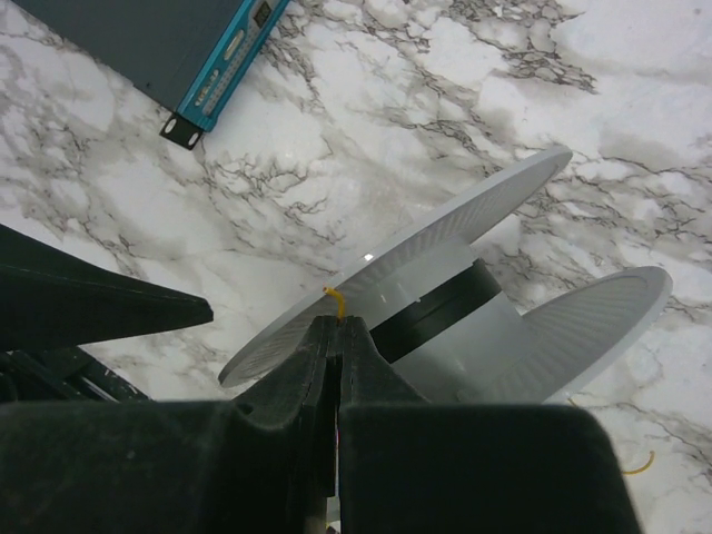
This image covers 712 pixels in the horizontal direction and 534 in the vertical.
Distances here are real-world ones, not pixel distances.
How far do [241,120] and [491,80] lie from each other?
19.5cm

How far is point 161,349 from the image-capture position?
1.189 ft

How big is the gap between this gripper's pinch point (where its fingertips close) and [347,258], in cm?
18.8

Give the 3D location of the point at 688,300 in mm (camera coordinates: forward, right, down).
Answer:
(293, 224, 21)

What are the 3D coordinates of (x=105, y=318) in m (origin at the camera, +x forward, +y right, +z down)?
(0.143, -0.084, 0.016)

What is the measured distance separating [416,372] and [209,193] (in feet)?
0.818

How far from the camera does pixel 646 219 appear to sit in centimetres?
29.8

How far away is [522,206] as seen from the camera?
12.29 inches

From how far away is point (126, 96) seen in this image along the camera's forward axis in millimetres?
370

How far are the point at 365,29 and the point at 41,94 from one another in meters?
0.294

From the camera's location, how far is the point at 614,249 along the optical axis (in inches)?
11.88

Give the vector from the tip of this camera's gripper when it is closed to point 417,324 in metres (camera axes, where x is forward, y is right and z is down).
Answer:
(0.034, 0.031, 0.003)

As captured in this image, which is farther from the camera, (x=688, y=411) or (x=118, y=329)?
(x=688, y=411)

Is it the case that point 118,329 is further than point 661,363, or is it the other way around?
point 661,363

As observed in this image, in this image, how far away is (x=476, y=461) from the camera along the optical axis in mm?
31

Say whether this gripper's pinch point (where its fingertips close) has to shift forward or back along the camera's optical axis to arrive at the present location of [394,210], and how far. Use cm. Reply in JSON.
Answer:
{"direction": "forward", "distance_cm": 18.0}

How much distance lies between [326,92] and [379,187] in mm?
86

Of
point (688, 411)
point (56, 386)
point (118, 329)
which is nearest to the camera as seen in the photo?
point (118, 329)

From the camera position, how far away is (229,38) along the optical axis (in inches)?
12.22

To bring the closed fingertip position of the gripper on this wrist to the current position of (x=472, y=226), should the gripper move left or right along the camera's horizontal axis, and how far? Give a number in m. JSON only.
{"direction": "right", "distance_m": 0.054}

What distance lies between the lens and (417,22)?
327mm

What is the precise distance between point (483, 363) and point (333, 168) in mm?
208

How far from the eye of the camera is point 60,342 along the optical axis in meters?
0.146

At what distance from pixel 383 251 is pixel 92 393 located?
36.3cm

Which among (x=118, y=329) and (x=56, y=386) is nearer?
(x=118, y=329)

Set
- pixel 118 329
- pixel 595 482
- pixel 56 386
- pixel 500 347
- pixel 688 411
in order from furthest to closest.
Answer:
pixel 56 386 → pixel 688 411 → pixel 500 347 → pixel 118 329 → pixel 595 482

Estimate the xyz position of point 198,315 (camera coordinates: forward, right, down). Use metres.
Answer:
(0.162, -0.060, 0.017)
